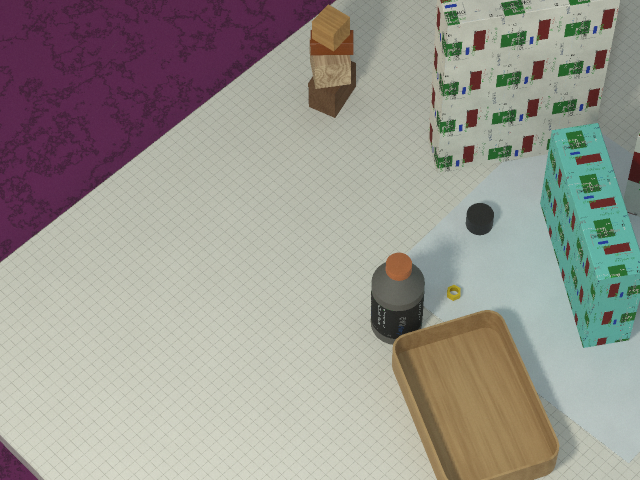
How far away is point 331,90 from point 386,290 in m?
0.338

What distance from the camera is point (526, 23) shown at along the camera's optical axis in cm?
213.0

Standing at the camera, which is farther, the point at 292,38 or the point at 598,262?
the point at 292,38

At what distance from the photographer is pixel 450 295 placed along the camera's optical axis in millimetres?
2251

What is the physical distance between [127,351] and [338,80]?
440 mm

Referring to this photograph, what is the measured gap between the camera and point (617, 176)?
2.350 meters

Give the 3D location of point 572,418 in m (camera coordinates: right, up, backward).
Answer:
(0.293, -0.207, -2.171)

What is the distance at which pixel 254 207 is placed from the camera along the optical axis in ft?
7.654

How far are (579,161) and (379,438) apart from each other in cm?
39.7

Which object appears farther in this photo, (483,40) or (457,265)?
(457,265)

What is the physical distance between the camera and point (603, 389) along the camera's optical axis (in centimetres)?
219.0

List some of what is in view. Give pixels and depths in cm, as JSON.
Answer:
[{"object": "block", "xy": [331, 27], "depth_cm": 228.8}, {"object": "bottle", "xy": [396, 298], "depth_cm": 214.3}]

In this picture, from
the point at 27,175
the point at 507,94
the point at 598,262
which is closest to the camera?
the point at 598,262

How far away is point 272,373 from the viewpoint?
2.208 metres

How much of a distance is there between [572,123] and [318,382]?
1.510 feet

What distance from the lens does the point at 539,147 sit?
92.59 inches

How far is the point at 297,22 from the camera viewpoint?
3293mm

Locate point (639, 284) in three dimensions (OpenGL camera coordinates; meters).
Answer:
(0.361, -0.050, -2.112)
